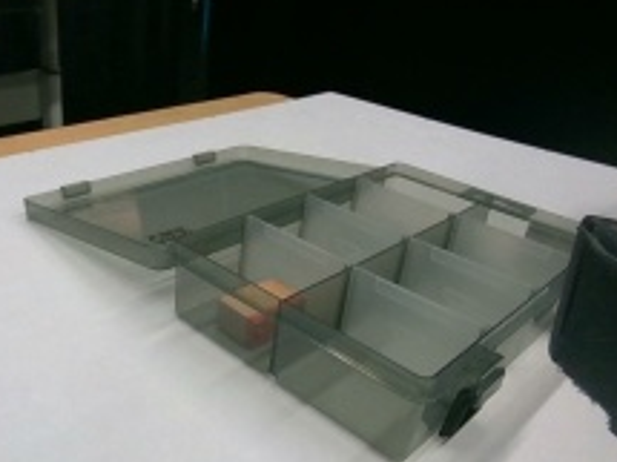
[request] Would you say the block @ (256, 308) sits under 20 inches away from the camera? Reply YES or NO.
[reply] YES.
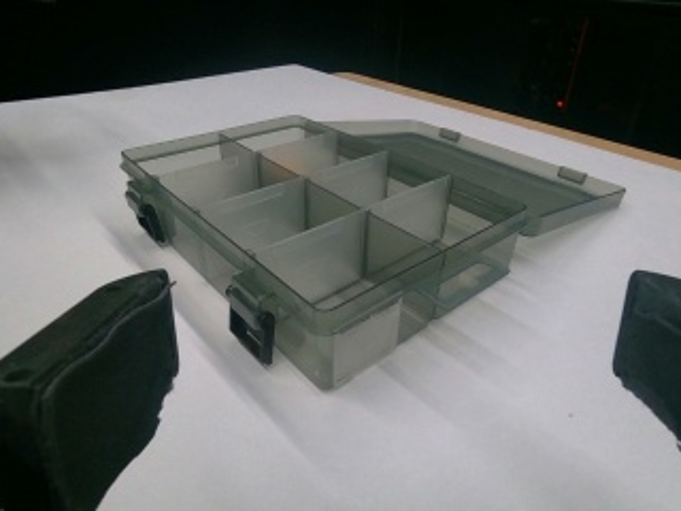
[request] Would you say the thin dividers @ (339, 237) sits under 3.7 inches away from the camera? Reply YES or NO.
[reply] NO.
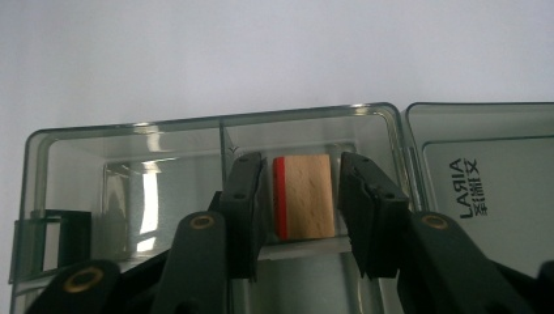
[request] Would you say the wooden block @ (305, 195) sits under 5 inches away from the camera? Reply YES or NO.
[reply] YES.
